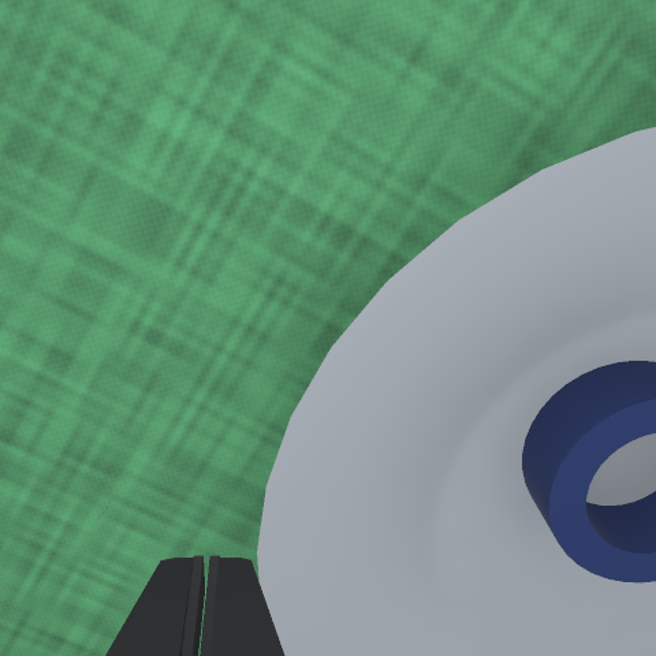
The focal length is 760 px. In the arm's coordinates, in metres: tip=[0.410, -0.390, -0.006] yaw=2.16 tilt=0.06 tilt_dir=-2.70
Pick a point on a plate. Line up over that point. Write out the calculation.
Plate: pixel (540, 309)
Where the gripper would land: (225, 392)
Offset right in the image ≈ 0.070 m
Offset up in the image ≈ 0.024 m
Image right, in the arm's axes = (cos(yaw), sin(yaw)) = (cos(2.16), sin(2.16)) = (-0.556, 0.831)
Image up, in the arm's axes = (-sin(yaw), cos(yaw)) = (-0.831, -0.556)
Move = offset right · image right + offset up · image up = 0.070 · (-0.556, 0.831) + 0.024 · (-0.831, -0.556) = (-0.059, 0.045) m
Target = tip + move = (0.410, -0.390) + (-0.059, 0.045) = (0.351, -0.345) m
Length of the move = √((-0.059)² + 0.045²) = 0.074 m
Lined up before the move (within 0.02 m)? 0.074 ≥ 0.02, so no
